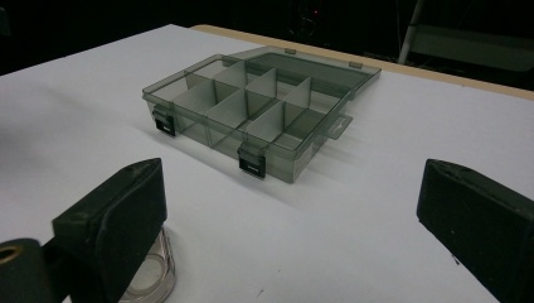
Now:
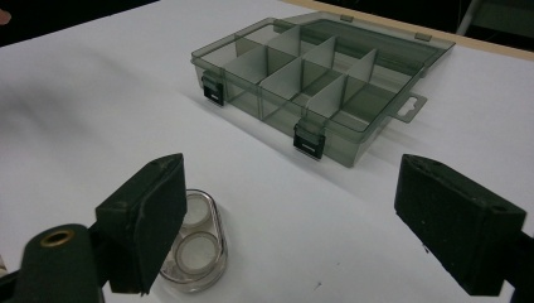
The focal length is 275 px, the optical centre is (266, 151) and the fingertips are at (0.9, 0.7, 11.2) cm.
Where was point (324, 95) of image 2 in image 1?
[263, 120]
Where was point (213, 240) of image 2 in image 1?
[160, 260]
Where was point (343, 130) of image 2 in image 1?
[279, 150]
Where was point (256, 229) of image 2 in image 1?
[204, 247]
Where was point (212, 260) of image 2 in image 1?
[158, 279]
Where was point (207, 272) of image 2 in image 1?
[152, 291]
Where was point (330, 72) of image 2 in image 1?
[274, 100]
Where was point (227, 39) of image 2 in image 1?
[177, 75]
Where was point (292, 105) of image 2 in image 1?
[236, 131]
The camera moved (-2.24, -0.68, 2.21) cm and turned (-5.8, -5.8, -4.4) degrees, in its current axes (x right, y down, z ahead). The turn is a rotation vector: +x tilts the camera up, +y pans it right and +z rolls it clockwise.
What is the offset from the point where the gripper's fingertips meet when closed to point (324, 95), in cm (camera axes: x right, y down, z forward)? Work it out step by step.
In image 1: (263, 120)
Lens distortion: small
Corrected for the turn = (263, 120) rotated by (5.8, 5.8, 4.4) degrees = (295, 92)
Disparity in x = 295 - 324 = -29 px
Pixels from centre = 295 - 266 = 29 px
Depth = (focal length * move right - pixels from centre * move ahead) / disparity = (275 * (-2.24) - 29 * 2.21) / (-29) = (-616 - 64.09) / (-29) = -680.09 / (-29) = 23.5 cm
Right of the camera = (x - centre x) * depth / focal length = (324 - 266) * 23.5 / 275 = 5.0 cm
Down from the camera = (y - centre y) * depth / focal length = (95 - 151) * 23.5 / 275 = -4.8 cm
From the fingertips = (right, down, depth) - fingertips = (5.0, -4.8, 23.5) - (0.9, 0.7, 11.2) = (4.1, -5.5, 12.3) cm
If I closed now, would that point be between the fingertips? no
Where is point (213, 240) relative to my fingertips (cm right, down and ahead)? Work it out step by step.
In image 1: (160, 260)
Lens distortion: small
Corrected for the turn = (160, 260) rotated by (5.8, 5.8, 4.4) degrees = (187, 219)
Disparity in x = 187 - 213 = -26 px
Pixels from centre = 187 - 266 = -79 px
Depth = (focal length * move right - pixels from centre * move ahead) / disparity = (275 * (-2.24) - (-79) * 2.21) / (-26) = (-616 - (-174.59)) / (-26) = -441.41 / (-26) = 17.0 cm
Right of the camera = (x - centre x) * depth / focal length = (213 - 266) * 17.0 / 275 = -3.3 cm
Down from the camera = (y - centre y) * depth / focal length = (240 - 151) * 17.0 / 275 = 5.5 cm
From the fingertips = (right, down, depth) - fingertips = (-3.3, 5.5, 17.0) - (0.9, 0.7, 11.2) = (-4.2, 4.8, 5.8) cm
If I closed now, would that point be between the fingertips? no
